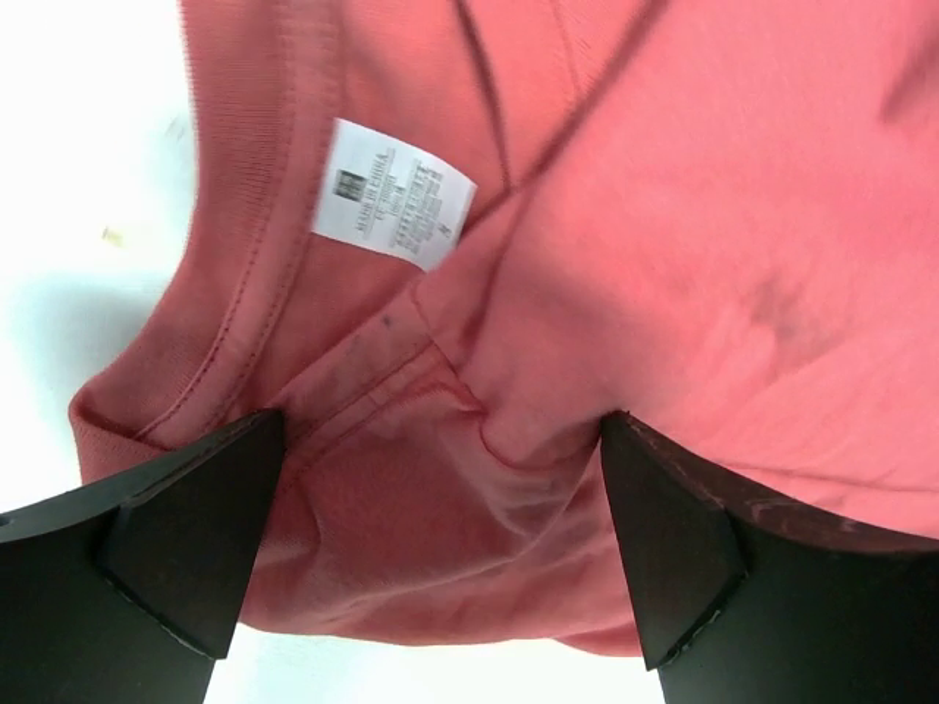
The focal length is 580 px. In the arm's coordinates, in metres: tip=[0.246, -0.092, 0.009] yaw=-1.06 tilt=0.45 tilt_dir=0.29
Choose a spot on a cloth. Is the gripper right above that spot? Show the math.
Cloth: pixel (699, 248)
Where the gripper would land: (437, 422)
Gap right in the image ≈ 0.061 m
Gap up in the image ≈ 0.045 m
Image right, in the arm's axes = (cos(yaw), sin(yaw)) = (cos(-1.06), sin(-1.06)) = (0.489, -0.872)
Image up, in the arm's axes = (-sin(yaw), cos(yaw)) = (0.872, 0.489)
Move = gap right × image right + gap up × image up = 0.061 × (0.489, -0.872) + 0.045 × (0.872, 0.489) = (0.069, -0.031) m
Goal = tip + move = (0.246, -0.092) + (0.069, -0.031) = (0.315, -0.123) m
Distance to move = √(0.069² + (-0.031)²) = 0.076 m
Lined up (within 0.02 m)? 0.076 ≥ 0.02, so no
